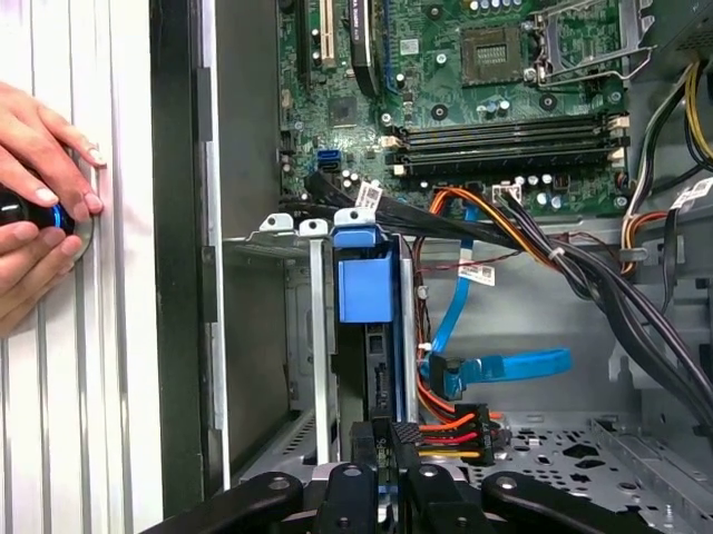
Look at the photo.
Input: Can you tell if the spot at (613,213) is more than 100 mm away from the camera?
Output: yes
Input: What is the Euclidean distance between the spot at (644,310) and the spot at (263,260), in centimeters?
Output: Estimated: 22.3 cm.
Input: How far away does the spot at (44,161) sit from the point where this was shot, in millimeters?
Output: 343 mm or so.
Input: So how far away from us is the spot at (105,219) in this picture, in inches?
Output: 15.1 in.
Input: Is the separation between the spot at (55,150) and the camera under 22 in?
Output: yes
